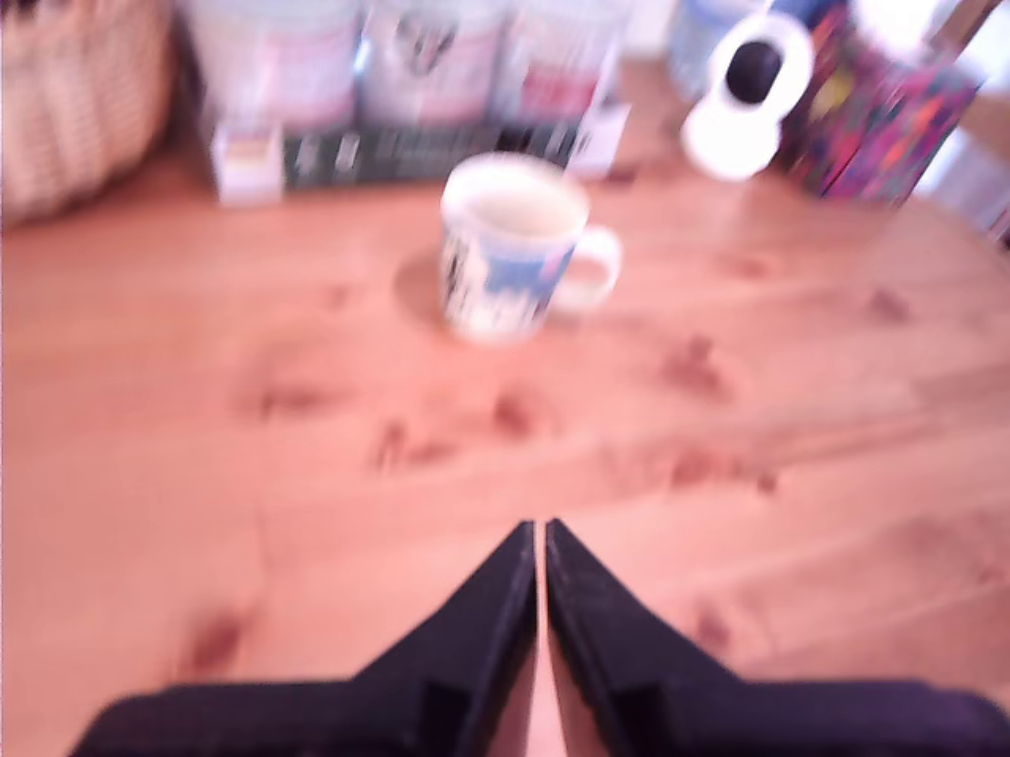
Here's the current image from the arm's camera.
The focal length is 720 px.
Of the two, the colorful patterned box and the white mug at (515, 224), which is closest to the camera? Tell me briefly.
The nearer one is the white mug.
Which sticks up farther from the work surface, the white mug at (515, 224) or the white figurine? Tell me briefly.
The white figurine is taller.
